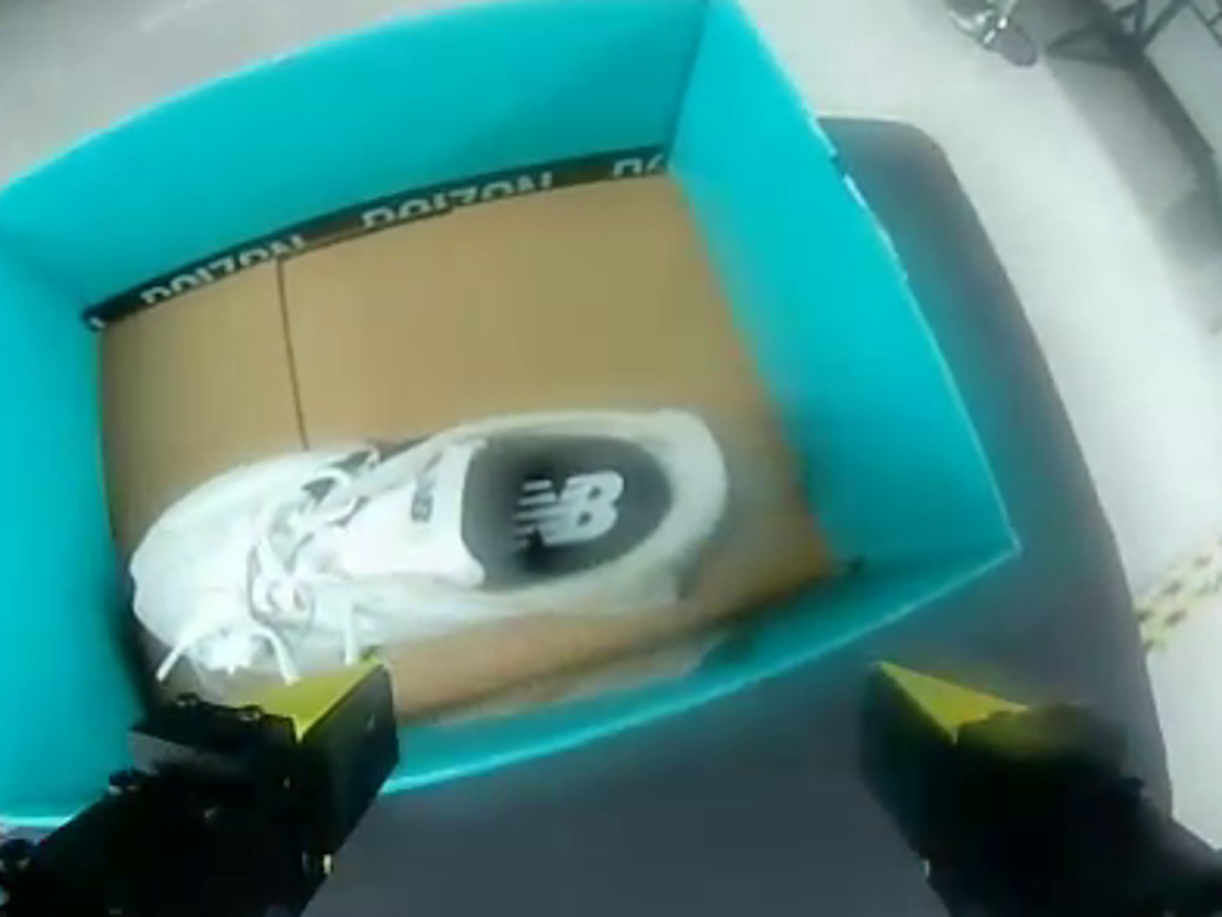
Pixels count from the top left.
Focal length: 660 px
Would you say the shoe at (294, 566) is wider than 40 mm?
Yes
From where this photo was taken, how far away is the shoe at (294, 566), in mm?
It's about 234 mm away.
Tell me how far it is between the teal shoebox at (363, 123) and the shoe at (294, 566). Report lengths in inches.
8.3 in
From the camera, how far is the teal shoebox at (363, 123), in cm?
Roughly 28.0 cm from the viewpoint.
